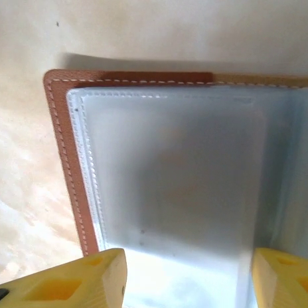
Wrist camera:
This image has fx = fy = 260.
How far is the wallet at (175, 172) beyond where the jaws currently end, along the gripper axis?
0.7cm.
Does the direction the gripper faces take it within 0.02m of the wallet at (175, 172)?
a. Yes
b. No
b.
